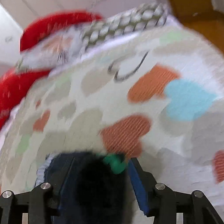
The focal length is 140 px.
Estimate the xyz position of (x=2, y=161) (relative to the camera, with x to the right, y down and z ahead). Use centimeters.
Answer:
(-44.1, 18.8, 38.4)

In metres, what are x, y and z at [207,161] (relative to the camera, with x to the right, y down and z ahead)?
(0.126, 0.059, 0.135)

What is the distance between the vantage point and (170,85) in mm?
234

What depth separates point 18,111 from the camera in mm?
565

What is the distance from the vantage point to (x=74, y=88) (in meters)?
0.410

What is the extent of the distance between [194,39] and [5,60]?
7.064 ft

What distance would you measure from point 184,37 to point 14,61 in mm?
2144

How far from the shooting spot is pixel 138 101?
25.4 cm

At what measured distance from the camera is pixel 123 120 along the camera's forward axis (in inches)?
9.57

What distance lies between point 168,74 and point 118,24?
0.404 m

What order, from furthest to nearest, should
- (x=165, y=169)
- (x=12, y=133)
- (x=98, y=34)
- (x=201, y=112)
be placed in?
(x=98, y=34) > (x=12, y=133) > (x=201, y=112) > (x=165, y=169)

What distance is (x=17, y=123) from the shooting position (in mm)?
498

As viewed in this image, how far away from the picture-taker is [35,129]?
1.252ft

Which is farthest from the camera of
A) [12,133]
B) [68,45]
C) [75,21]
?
[75,21]

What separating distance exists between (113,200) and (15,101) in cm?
78.7

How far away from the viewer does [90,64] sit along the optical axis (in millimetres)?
470

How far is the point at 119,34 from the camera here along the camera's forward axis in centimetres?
52.6

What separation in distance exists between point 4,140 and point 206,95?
27.88 inches

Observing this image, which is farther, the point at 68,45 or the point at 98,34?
the point at 68,45

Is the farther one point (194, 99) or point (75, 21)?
point (75, 21)

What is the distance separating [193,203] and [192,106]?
170mm

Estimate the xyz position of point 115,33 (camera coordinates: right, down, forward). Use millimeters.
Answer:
(24, -348, 525)

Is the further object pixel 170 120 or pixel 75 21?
pixel 75 21
